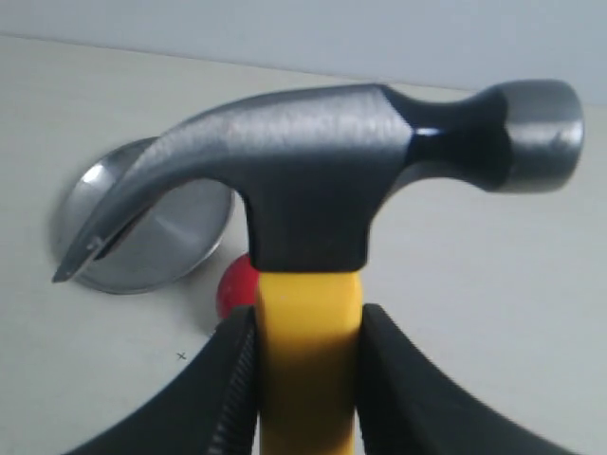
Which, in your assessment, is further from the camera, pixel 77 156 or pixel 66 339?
pixel 77 156

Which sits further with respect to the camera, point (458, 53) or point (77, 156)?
point (77, 156)

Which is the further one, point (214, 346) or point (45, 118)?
point (45, 118)

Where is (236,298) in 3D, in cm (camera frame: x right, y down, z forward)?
(-5.7, 7.7, 40.8)

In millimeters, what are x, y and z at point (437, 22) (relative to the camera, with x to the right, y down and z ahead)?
(149, -207, 520)

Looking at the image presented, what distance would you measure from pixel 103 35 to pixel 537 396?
744 mm

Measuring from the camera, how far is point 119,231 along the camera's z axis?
0.358 ft

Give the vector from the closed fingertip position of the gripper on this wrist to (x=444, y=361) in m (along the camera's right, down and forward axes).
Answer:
(0.124, 0.101, 0.295)

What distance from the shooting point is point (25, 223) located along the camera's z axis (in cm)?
58.3

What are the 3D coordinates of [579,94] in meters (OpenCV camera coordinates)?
(0.319, -0.132, 0.542)

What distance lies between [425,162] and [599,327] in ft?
1.35

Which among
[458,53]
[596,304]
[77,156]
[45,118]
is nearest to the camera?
[596,304]

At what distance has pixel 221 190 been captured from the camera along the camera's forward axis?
546 millimetres

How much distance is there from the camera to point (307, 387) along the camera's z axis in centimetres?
10.6

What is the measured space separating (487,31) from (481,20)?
0.052ft

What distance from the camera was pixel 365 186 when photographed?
93 mm

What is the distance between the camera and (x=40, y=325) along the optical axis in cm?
50.2

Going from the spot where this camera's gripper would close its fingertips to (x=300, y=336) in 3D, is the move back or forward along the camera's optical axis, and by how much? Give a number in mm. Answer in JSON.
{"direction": "back", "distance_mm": 18}

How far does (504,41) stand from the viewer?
513mm

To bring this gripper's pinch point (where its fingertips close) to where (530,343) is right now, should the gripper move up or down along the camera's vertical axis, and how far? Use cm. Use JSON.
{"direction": "down", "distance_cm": 8.3}

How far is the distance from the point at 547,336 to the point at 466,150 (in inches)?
15.33

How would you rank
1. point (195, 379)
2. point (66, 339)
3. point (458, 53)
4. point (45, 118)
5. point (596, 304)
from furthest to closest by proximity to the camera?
1. point (45, 118)
2. point (458, 53)
3. point (66, 339)
4. point (596, 304)
5. point (195, 379)

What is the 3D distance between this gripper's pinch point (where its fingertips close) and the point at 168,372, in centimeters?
37.5

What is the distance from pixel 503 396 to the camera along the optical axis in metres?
0.39

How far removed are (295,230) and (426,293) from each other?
382mm

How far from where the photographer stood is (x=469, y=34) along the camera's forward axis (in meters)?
0.52

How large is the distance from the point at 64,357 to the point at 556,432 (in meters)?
0.46
